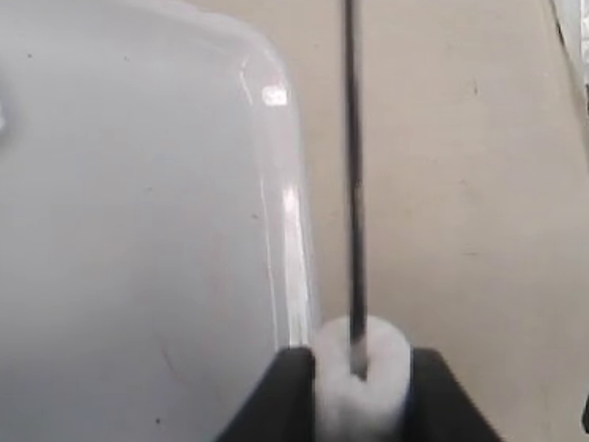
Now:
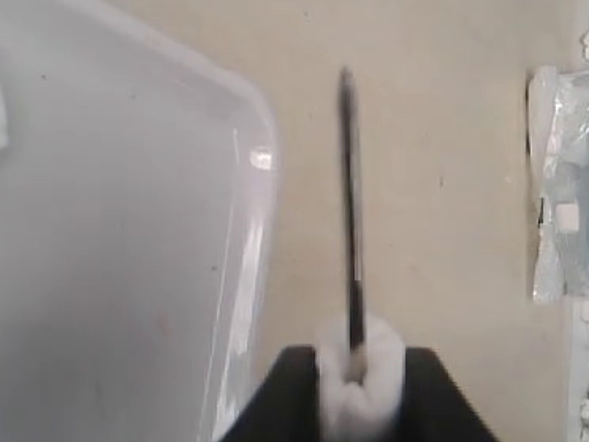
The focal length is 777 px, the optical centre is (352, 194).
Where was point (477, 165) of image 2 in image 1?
[509, 65]
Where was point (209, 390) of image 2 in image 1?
[278, 335]
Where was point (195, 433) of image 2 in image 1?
hidden
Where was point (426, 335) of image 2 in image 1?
[494, 245]
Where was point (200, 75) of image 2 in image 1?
[189, 23]
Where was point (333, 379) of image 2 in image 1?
moved
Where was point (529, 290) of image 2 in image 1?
out of view
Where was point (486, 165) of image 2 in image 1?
[519, 63]
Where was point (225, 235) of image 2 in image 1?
[257, 180]
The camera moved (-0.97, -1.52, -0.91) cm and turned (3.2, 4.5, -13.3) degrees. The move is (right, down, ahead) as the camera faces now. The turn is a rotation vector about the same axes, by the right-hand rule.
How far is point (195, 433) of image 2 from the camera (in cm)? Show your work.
Same point in image 1: hidden, so can't triangulate
Depth by eye ≈ 28.6 cm
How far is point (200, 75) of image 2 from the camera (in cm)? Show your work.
Same point in image 1: (189, 23)
Lens distortion: small
With the camera's turn undone = (189, 23) rotated by (-3.2, -4.5, 13.3) degrees = (166, 25)
Shift in y = 25 - 75 = -50 px
Pixels from centre = 25 - 194 = -169 px
Depth = (focal length * move down - pixels from centre * move ahead) / shift = (777 * (-1.52) - (-169) * (-0.91)) / (-50) = (-1181.04 - 153.79) / (-50) = -1334.83 / (-50) = 26.7 cm
